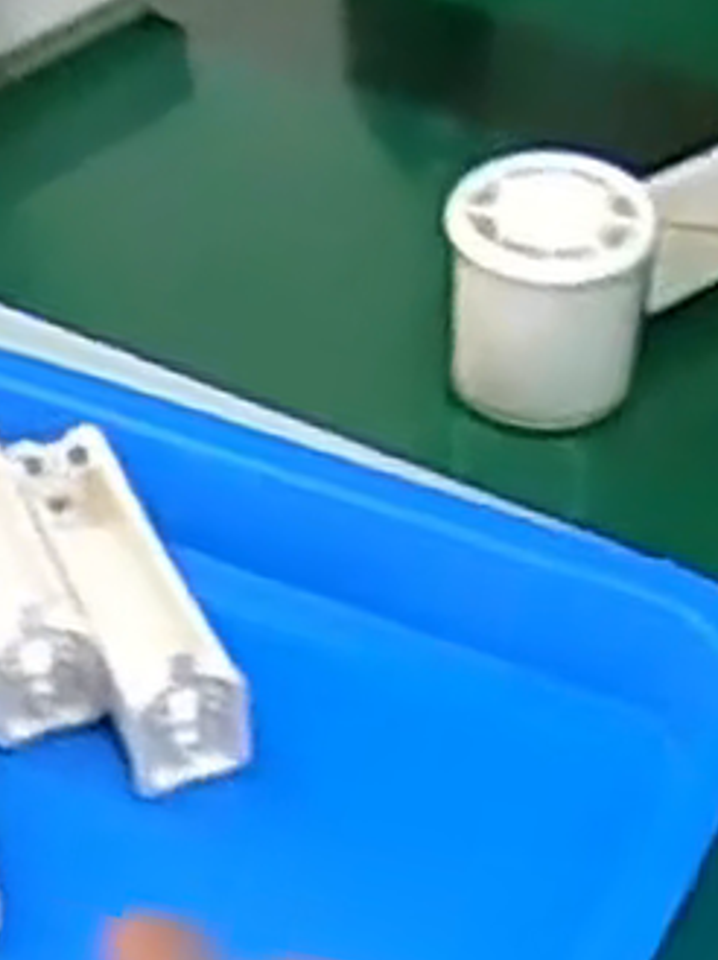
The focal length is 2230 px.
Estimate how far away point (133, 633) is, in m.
0.531
